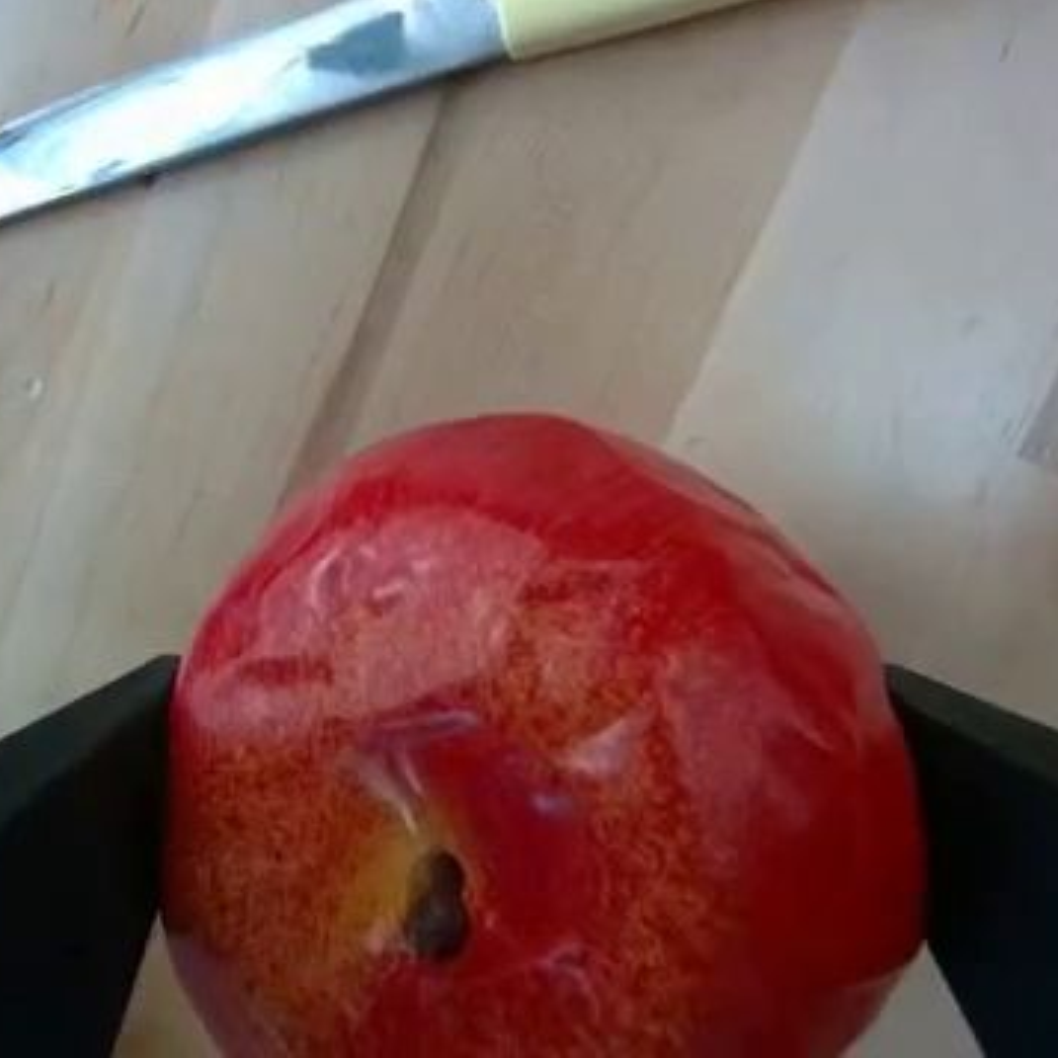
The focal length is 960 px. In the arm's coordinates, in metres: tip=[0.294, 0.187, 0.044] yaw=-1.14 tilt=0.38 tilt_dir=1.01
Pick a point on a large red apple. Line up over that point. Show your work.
Large red apple: at (543, 840)
Spot straight below the gripper: (527, 700)
Offset right in the picture ~ 0.005 m
Offset up in the picture ~ -0.003 m
Picture right, in the arm's axes = (cos(yaw), sin(yaw)) = (cos(-1.14), sin(-1.14)) = (0.418, -0.909)
Picture up, in the arm's axes = (-sin(yaw), cos(yaw)) = (0.909, 0.418)
Move = offset right * picture right + offset up * picture up = 0.005 * (0.418, -0.909) + (-0.003) * (0.909, 0.418) = (-0.001, -0.006) m
New position = tip + move = (0.294, 0.187) + (-0.001, -0.006) = (0.293, 0.181) m
Length of the move = sqrt((-0.001)**2 + (-0.006)**2) = 0.006 m
Lined up before moving (within 0.02 m)? 0.006 < 0.02, so yes
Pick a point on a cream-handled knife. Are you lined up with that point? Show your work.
Cream-handled knife: at (401, 37)
Spot straight below the gripper: (527, 700)
Offset right in the picture ~ -0.021 m
Offset up in the picture ~ 0.088 m
Picture right, in the arm's axes = (cos(yaw), sin(yaw)) = (cos(-1.14), sin(-1.14)) = (0.418, -0.909)
Picture up, in the arm's axes = (-sin(yaw), cos(yaw)) = (0.909, 0.418)
Move = offset right * picture right + offset up * picture up = -0.021 * (0.418, -0.909) + 0.088 * (0.909, 0.418) = (0.071, 0.056) m
New position = tip + move = (0.294, 0.187) + (0.071, 0.056) = (0.365, 0.243) m
Length of the move = sqrt(0.071**2 + 0.056**2) = 0.090 m
Lined up (within 0.02 m)? 0.090 >= 0.02, so no
